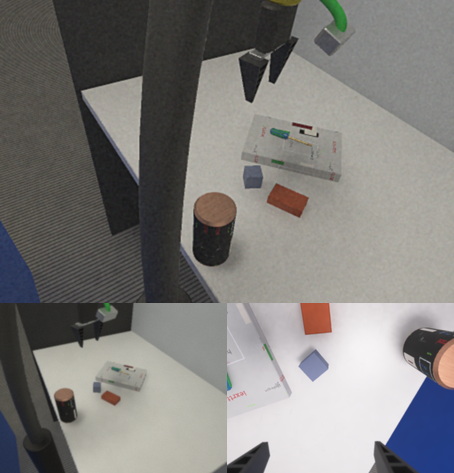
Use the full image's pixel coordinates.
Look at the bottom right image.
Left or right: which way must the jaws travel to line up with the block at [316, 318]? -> The answer is left.
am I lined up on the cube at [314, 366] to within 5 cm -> Yep
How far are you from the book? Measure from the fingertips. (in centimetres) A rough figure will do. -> Close to 25 cm.
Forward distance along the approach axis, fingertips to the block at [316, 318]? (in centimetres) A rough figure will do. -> 21 cm or so.
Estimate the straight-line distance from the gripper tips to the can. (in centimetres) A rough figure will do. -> Something like 18 cm.
